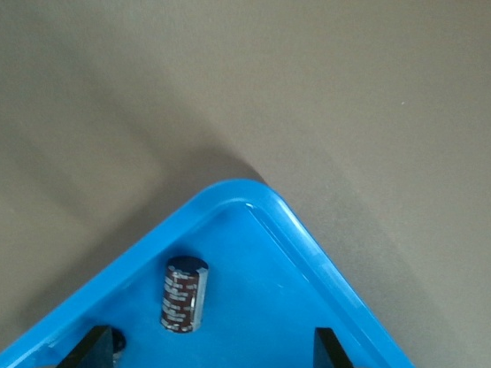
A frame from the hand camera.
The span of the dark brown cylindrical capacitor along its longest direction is 2.0 in.
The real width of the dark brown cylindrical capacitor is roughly 1.0 in.
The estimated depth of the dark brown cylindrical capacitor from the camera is 8.8 in.
